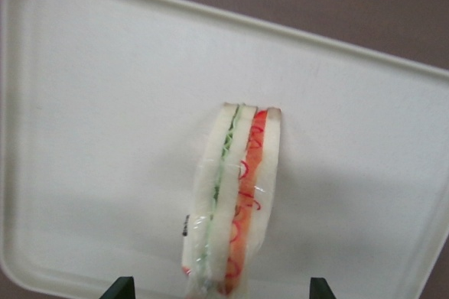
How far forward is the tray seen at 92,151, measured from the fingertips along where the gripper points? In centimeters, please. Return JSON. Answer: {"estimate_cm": 9.9}
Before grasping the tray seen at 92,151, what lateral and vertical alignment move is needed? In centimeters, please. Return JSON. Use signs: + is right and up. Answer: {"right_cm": -11.8, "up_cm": 6.7}
